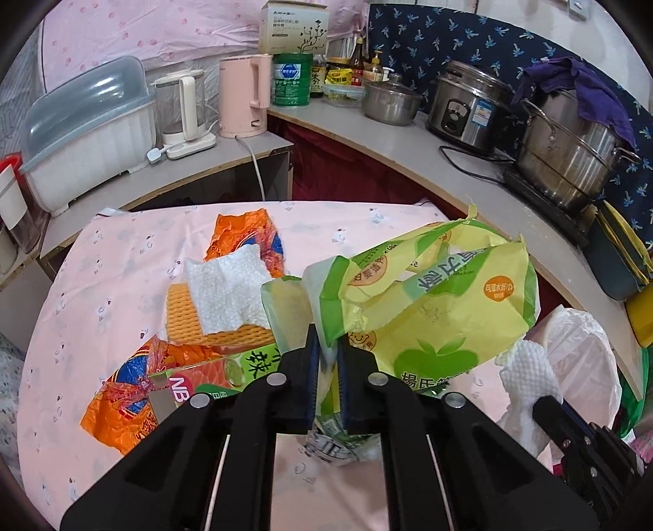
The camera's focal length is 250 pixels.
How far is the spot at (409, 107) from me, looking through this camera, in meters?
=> about 0.608 m
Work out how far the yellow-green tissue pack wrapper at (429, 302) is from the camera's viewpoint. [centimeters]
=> about 11.2 cm
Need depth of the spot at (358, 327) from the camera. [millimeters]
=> about 107 mm
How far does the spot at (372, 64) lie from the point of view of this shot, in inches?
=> about 30.2 in
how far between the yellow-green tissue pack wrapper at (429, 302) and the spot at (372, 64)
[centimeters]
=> about 106.3 cm
